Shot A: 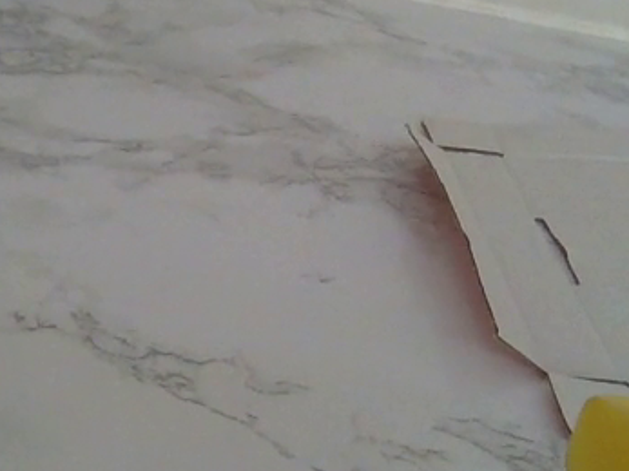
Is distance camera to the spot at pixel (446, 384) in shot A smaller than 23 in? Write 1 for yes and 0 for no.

1

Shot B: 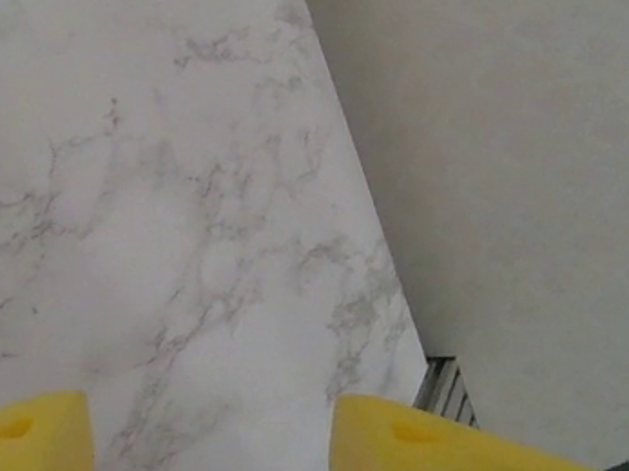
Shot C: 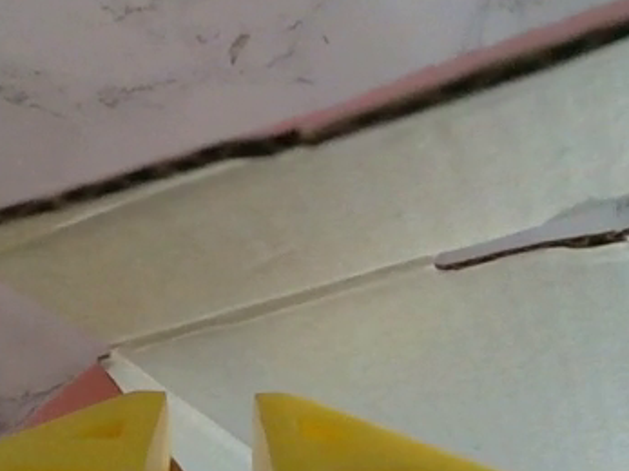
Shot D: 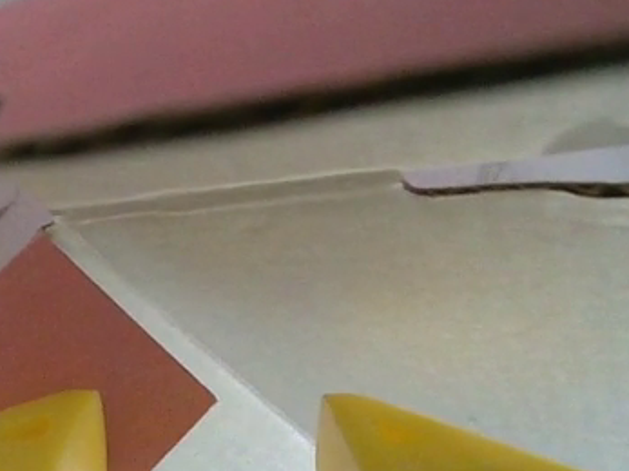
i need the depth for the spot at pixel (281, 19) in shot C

10.5 in

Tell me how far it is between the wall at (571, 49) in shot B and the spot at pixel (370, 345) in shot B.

11.2 in

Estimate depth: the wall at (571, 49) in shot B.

23.2 in

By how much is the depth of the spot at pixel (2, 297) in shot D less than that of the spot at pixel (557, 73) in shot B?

20.3 in

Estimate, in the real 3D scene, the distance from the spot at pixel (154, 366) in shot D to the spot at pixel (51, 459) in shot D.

0.9 in

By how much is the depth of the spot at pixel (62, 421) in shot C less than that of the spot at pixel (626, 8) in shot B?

19.1 in

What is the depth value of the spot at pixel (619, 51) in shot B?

22.8 in

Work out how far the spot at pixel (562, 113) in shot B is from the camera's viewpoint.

24.3 in

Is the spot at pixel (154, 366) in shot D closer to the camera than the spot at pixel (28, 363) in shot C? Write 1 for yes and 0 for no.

1

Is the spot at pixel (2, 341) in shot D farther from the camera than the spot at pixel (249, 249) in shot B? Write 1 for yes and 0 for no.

0

